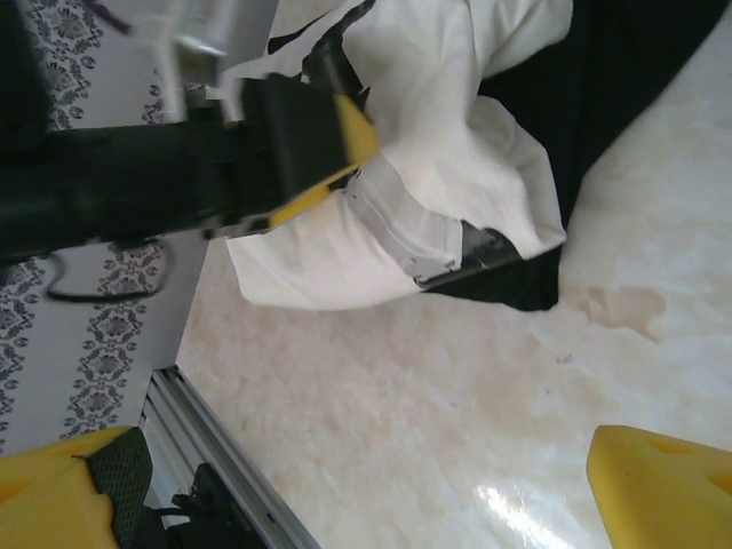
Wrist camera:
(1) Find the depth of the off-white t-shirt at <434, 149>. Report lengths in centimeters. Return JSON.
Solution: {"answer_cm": 23.7}
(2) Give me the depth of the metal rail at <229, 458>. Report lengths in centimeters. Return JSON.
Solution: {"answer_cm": 50.8}
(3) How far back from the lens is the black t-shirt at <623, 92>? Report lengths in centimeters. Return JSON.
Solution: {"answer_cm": 25.4}
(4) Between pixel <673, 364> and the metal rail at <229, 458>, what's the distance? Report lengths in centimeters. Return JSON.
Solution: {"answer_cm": 45.0}
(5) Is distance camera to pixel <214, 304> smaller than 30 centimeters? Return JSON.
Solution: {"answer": false}
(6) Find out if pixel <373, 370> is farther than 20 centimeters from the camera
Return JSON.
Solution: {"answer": true}
